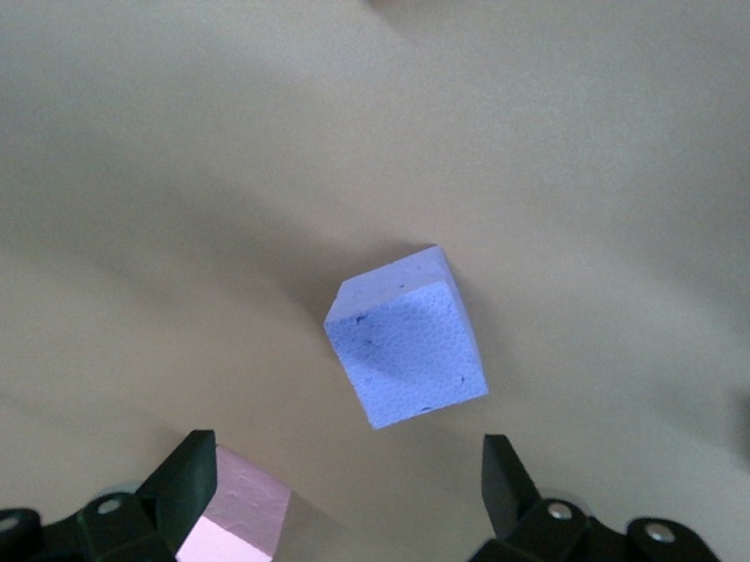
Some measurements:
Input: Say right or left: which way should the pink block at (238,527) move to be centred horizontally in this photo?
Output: Right
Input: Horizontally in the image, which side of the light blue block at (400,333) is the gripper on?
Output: Left
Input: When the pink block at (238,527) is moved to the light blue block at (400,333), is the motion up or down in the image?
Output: Up
